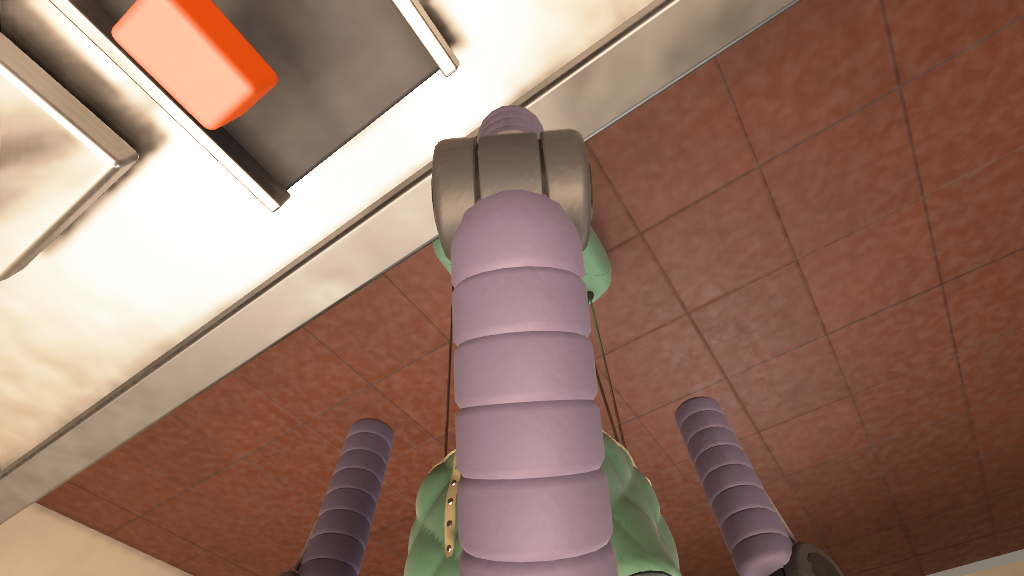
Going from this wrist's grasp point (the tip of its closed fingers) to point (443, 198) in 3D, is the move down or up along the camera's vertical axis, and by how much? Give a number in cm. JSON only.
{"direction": "up", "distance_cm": 2.5}

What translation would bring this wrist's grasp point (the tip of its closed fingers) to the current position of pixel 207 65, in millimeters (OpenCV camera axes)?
(-158, -129, 108)

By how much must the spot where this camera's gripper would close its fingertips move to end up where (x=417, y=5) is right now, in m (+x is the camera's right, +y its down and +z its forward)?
(-0.060, -0.183, 0.147)

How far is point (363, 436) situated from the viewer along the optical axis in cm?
13.8

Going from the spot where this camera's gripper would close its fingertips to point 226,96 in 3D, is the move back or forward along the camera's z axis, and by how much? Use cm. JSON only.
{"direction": "forward", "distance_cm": 11.6}

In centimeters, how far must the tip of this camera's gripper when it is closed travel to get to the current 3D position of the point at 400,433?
222.3

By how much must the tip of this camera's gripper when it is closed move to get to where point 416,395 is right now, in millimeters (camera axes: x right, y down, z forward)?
(-419, 450, 1925)

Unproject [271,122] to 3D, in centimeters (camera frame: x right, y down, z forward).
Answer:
(-16.6, -11.5, 32.8)

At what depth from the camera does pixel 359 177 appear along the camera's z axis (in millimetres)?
390

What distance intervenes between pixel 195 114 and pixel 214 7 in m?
0.058

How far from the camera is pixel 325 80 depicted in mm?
314

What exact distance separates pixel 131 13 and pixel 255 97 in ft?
0.196

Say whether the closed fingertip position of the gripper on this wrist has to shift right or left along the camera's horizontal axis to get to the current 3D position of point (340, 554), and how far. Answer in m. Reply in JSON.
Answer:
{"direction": "left", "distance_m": 0.044}

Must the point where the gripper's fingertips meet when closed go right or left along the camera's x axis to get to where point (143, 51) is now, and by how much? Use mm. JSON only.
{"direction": "left", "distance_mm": 188}

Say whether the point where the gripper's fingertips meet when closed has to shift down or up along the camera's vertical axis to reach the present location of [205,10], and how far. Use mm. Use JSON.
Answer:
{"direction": "up", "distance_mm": 159}

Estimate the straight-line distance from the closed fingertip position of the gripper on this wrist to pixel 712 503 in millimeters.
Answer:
61

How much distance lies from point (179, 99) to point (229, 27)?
1.87 inches

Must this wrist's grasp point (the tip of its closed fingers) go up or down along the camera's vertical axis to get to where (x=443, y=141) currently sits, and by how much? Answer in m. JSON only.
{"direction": "up", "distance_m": 0.032}

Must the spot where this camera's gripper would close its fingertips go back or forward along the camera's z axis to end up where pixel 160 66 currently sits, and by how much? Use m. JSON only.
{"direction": "forward", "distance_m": 0.108}

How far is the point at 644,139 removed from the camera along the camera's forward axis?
146.3 cm
